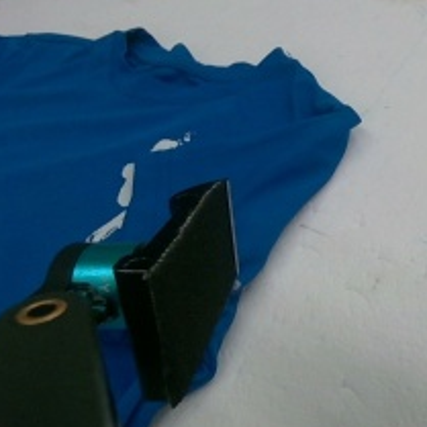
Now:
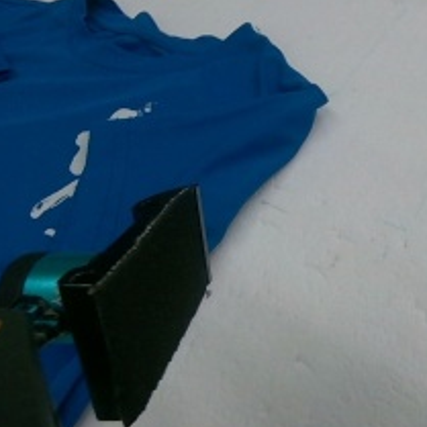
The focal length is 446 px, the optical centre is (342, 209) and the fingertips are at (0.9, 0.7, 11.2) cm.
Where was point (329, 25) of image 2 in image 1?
[359, 43]
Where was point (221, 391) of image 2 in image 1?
[270, 418]
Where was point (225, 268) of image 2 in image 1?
[268, 294]
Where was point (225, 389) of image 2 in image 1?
[274, 416]
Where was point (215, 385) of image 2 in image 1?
[264, 412]
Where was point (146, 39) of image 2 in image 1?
[182, 70]
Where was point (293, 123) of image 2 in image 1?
[327, 145]
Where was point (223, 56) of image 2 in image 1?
[256, 82]
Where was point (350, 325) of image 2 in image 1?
[395, 349]
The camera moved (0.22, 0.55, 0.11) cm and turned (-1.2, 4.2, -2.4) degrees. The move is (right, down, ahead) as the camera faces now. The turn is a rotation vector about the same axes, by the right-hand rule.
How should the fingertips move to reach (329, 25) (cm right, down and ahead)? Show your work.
Same point in image 1: (359, 43)
Lens distortion: small
Without the rotation = (359, 43) rotated by (1.2, -4.2, 2.4) degrees = (333, 33)
Shift in y = 33 - 25 = 8 px, too small to triangulate
Estimated depth ≈ 31.5 cm
Right of the camera = (x - centre x) × depth / focal length = (329 - 342) × 31.5 / 446 = -0.9 cm
Down from the camera = (y - centre y) × depth / focal length = (25 - 209) × 31.5 / 446 = -13.0 cm
From the fingertips = (right, down, depth) - fingertips = (-0.9, -13.0, 31.5) - (0.9, 0.7, 11.2) = (-1.8, -13.7, 20.3) cm
If I closed now, would that point be between the fingertips? no
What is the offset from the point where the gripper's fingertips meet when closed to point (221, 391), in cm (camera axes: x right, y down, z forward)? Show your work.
Same point in image 1: (270, 418)
Lens distortion: small
Without the rotation = (270, 418) rotated by (1.2, -4.2, 2.4) degrees = (228, 406)
Shift in y = 406 - 391 = 15 px
Pixels from centre = 406 - 209 = 197 px
Depth = (focal length × move down - pixels from centre × move ahead) / shift = (446 × 0.55 - 197 × 0.11) / 15 = (245.3 - 21.67) / 15 = 223.63 / 15 = 14.9 cm
Right of the camera = (x - centre x) × depth / focal length = (221 - 342) × 14.9 / 446 = -4.0 cm
Down from the camera = (y - centre y) × depth / focal length = (391 - 209) × 14.9 / 446 = 6.1 cm
From the fingertips = (right, down, depth) - fingertips = (-4.0, 6.1, 14.9) - (0.9, 0.7, 11.2) = (-4.9, 5.4, 3.7) cm
If I closed now, would that point be between the fingertips? no
